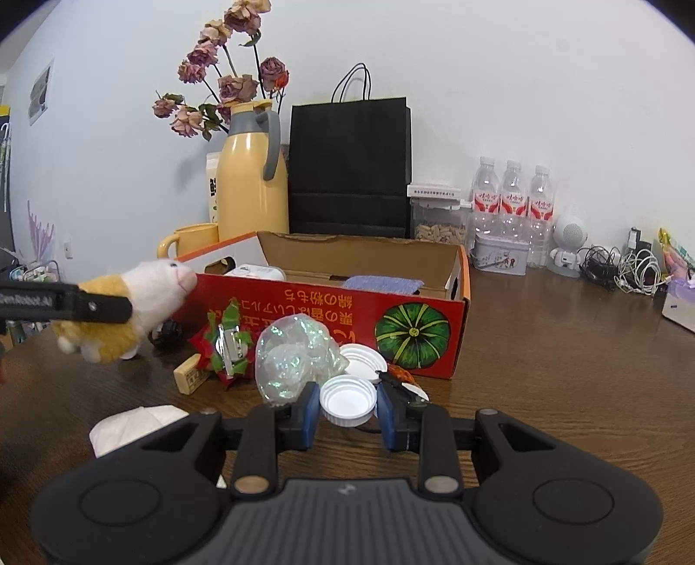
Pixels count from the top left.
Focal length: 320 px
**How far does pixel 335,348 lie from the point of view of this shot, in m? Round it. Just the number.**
0.21

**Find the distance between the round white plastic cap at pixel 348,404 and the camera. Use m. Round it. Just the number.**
0.13

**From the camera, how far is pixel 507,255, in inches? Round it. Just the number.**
22

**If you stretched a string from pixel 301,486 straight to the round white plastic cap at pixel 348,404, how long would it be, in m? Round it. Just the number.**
0.07

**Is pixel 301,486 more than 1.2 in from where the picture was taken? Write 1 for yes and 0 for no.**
1

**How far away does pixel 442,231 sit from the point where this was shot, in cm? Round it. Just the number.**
58

